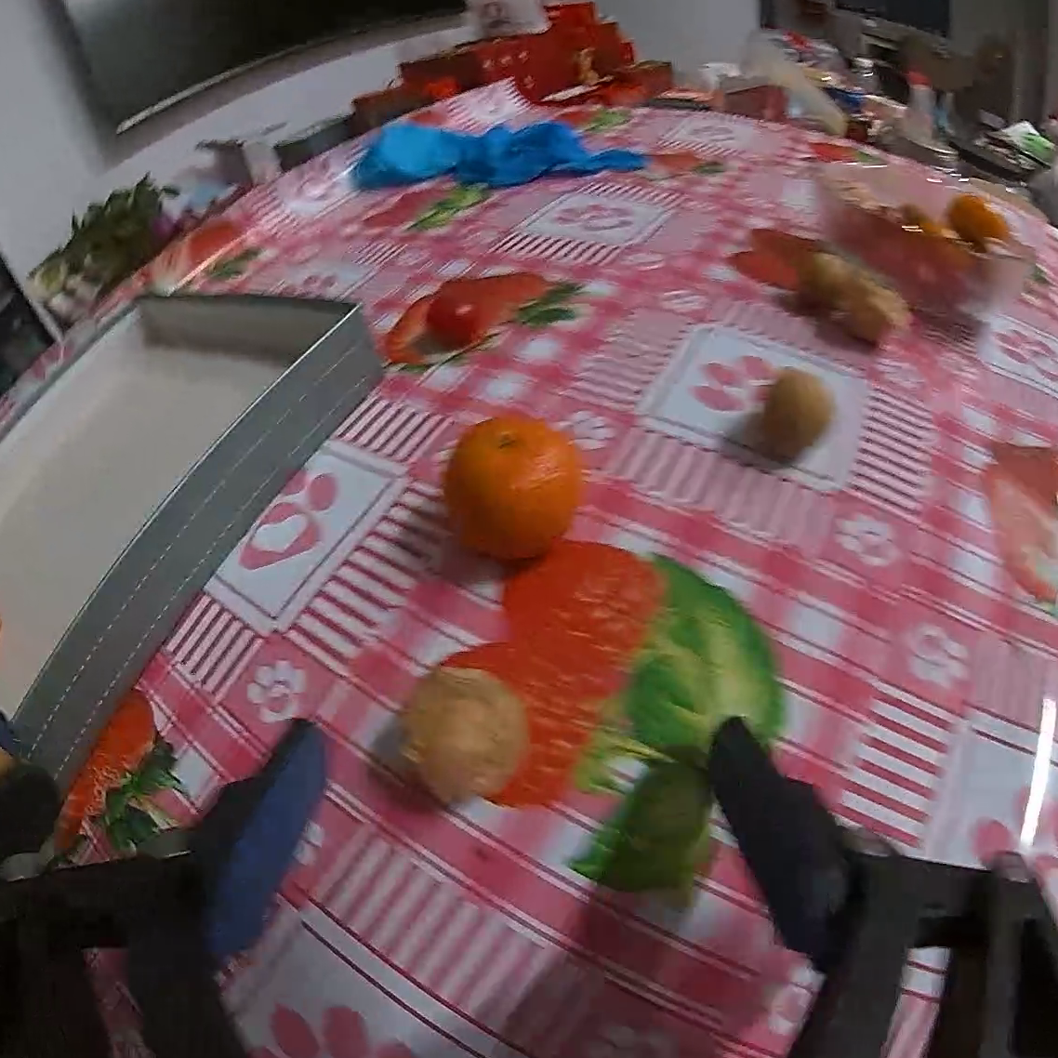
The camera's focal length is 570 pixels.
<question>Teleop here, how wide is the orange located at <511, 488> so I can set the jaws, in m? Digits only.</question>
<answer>0.035</answer>
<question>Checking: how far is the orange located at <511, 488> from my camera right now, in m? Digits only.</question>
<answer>0.139</answer>
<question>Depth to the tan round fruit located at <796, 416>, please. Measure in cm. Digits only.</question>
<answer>15.2</answer>
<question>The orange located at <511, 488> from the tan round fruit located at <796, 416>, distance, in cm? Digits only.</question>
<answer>9.0</answer>
